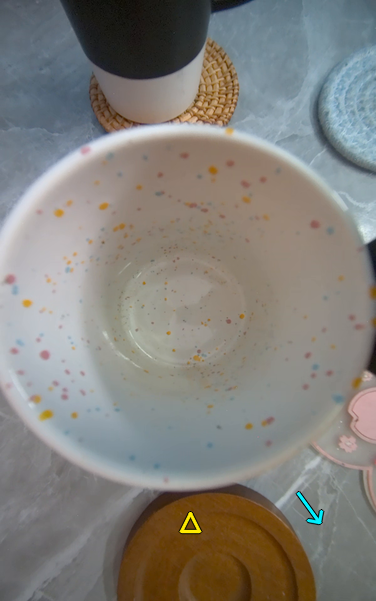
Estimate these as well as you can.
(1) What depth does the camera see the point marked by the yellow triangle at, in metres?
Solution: Depth: 0.130 m.
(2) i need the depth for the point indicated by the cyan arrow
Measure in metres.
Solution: 0.138 m from the camera.
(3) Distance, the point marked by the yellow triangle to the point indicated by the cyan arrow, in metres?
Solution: It's about 0.080 m.
